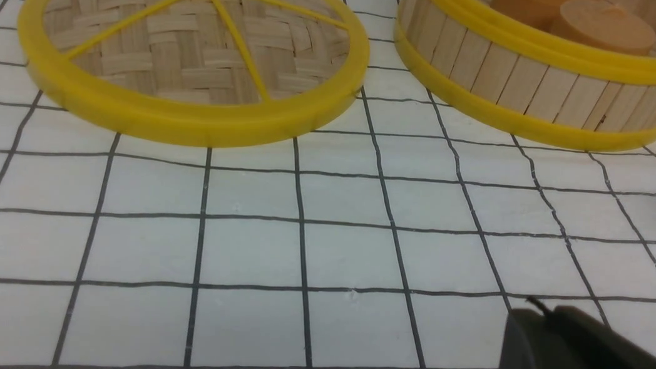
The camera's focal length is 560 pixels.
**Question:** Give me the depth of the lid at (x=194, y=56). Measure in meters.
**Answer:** Around 0.318 m.

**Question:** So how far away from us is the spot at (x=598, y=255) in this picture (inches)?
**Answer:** Around 11.8 in.

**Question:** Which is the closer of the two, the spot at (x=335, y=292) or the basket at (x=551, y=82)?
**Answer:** The spot at (x=335, y=292).

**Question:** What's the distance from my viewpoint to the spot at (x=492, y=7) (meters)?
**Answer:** Around 0.430 m.

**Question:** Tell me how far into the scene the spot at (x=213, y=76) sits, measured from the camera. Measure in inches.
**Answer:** Around 12.4 in.

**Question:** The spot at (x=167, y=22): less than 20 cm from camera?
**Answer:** Nope.

